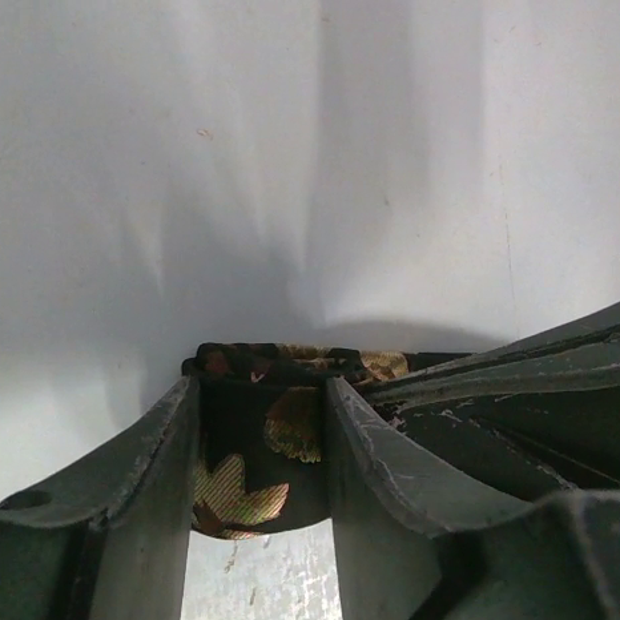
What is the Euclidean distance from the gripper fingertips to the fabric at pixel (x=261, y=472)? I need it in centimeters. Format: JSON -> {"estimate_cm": 2.2}
